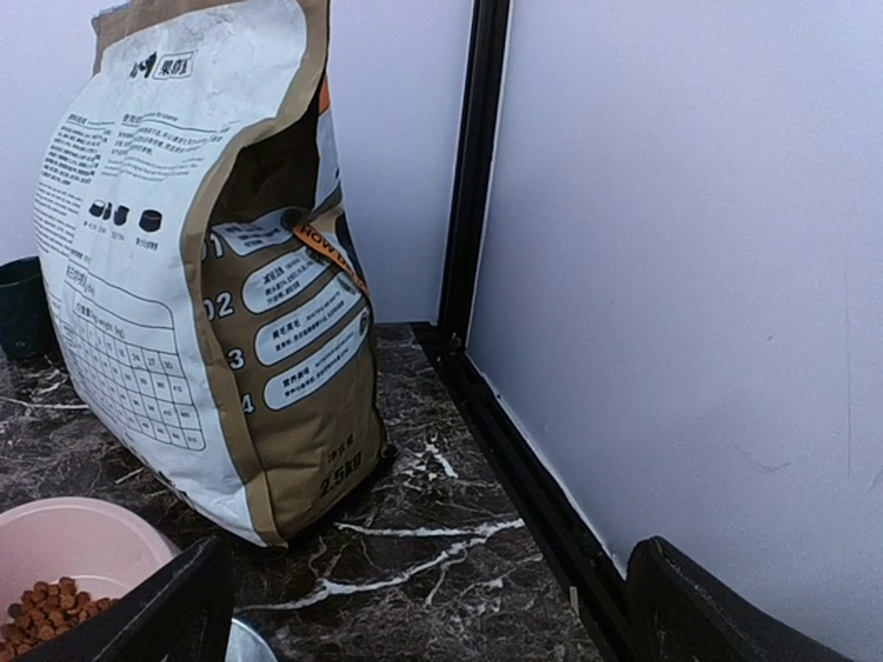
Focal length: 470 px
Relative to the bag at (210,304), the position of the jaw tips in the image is lower.
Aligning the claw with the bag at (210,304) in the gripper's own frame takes 8 cm left and 3 cm up.
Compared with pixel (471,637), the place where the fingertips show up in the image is higher.
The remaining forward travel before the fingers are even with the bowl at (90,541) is 6 cm.
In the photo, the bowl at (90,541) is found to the left of the gripper.
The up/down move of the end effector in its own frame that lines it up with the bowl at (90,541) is 9 cm down.
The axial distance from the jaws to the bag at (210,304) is 9 cm.
